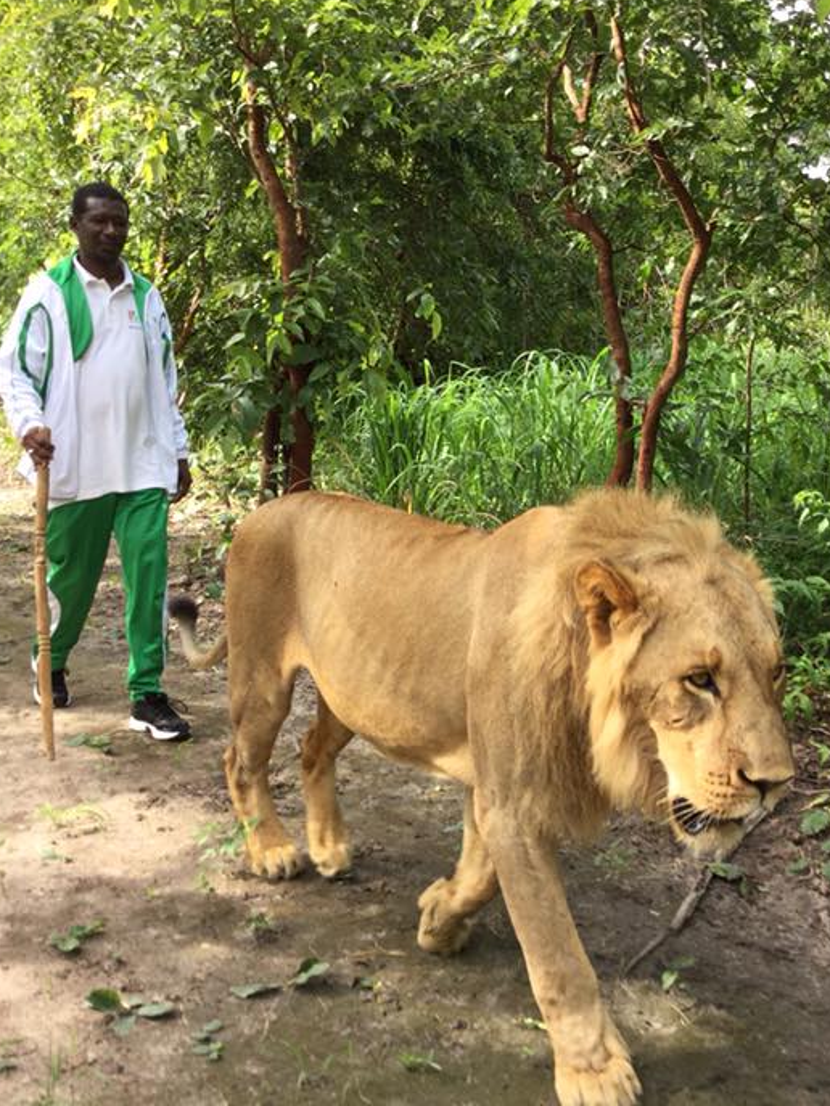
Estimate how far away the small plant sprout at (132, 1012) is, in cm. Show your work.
Edges: (85, 999), (178, 1016)
Physical size ≈ 23.4 cm
Apparent size = √((178 − 85)² + (1016 − 999)²) = 95 px
Focal length ≈ 1220 px
Distance from the camera = focal length × physical size / apparent size = 1220 × 23.4 / 95 = 300.5 cm
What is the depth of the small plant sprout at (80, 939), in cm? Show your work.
Edges: (55, 952), (101, 922)
Physical size ≈ 14.9 cm
Apparent size = √((101 − 55)² + (952 − 922)²) = 55 px
Distance from the camera = focal length × physical size / apparent size = 1220 × 14.9 / 55 = 330.5 cm
